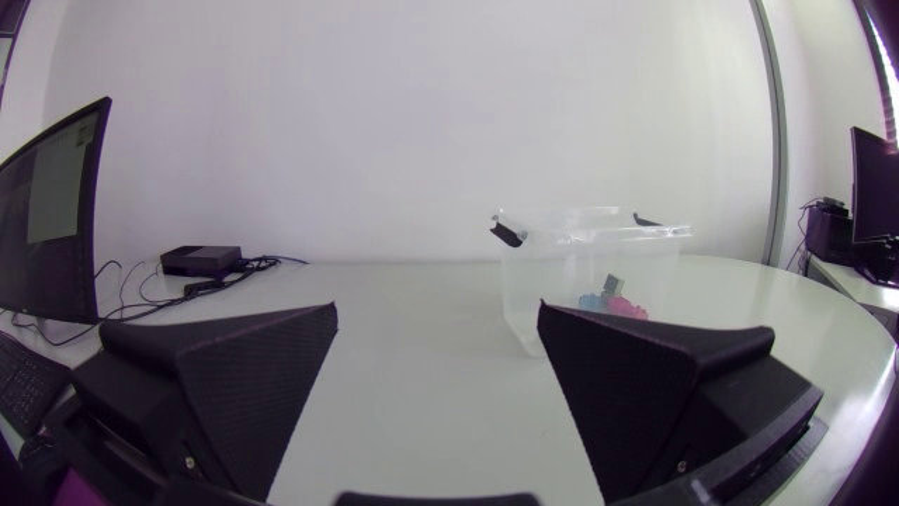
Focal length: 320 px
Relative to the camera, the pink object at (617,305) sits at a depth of 387 millimetres.
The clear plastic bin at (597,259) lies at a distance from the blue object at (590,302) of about 68 millimetres.
